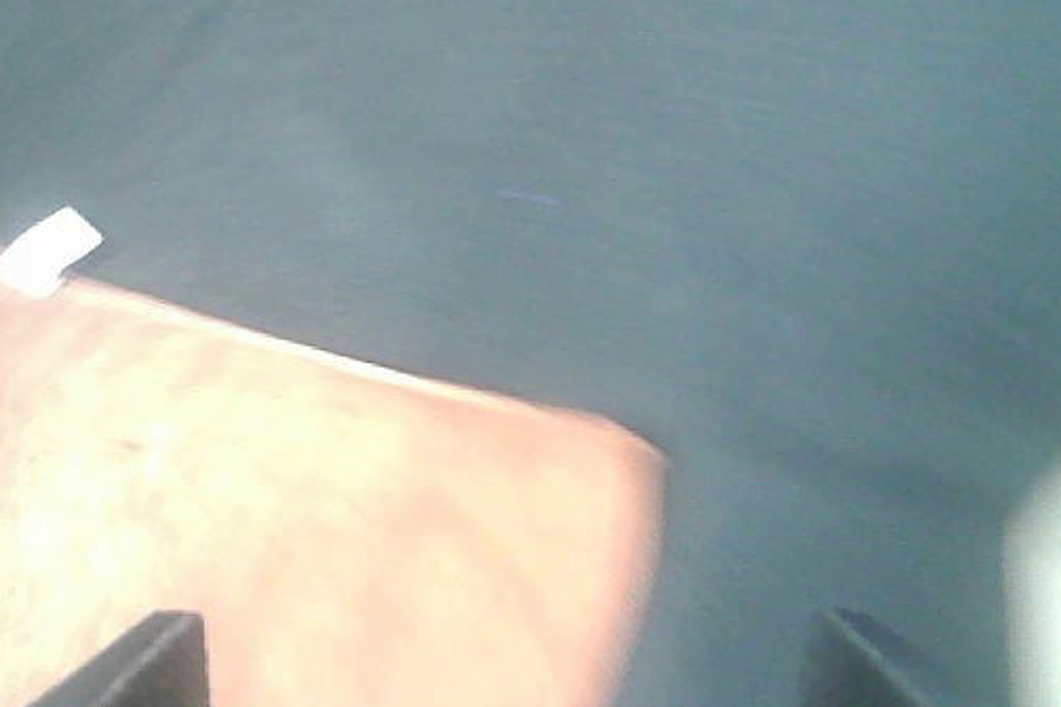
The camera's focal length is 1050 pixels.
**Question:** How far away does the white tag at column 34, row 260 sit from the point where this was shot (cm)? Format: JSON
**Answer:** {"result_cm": 41.9}

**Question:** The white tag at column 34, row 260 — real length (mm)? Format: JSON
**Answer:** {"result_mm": 38}

